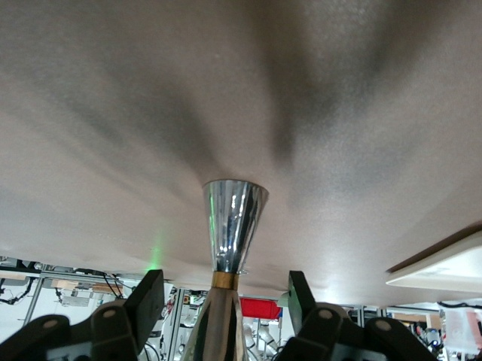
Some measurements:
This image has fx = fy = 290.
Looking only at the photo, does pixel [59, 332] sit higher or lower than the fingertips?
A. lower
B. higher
A

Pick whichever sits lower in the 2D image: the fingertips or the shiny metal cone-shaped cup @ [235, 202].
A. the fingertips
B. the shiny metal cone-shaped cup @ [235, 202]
A

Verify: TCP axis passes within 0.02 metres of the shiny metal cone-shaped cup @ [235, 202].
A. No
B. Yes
A

